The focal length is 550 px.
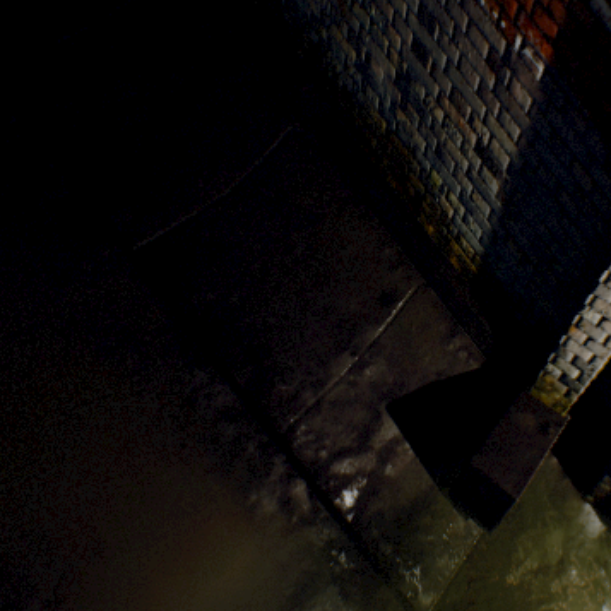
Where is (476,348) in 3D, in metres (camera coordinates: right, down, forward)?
(1.22, 0.30, 3.75)

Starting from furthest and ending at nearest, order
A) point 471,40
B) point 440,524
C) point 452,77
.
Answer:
point 440,524 > point 452,77 > point 471,40

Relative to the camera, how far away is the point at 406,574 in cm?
340

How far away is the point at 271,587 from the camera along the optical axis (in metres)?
3.24

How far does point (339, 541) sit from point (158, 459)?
118cm

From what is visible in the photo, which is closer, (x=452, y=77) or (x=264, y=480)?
(x=452, y=77)

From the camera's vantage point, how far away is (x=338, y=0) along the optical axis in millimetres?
3132

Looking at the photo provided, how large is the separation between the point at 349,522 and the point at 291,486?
41cm

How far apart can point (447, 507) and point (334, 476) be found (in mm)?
812

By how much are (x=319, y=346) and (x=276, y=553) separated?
47.6 inches

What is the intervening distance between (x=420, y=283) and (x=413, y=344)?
43 centimetres

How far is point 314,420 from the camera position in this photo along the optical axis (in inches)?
138

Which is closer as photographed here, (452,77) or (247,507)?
(452,77)

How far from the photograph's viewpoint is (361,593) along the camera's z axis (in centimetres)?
340

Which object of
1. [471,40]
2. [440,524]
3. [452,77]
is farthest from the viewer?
[440,524]

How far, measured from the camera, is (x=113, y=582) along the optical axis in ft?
9.85

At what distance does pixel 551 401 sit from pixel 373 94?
2.25 metres

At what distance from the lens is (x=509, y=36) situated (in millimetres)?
2467

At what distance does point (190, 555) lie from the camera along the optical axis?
124 inches

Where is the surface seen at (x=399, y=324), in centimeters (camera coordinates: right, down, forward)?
(67, 12, 372)

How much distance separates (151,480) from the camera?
3.20m

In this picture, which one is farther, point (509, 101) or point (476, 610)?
point (476, 610)

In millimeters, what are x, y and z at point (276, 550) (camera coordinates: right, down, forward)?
(-131, 1380, 3305)
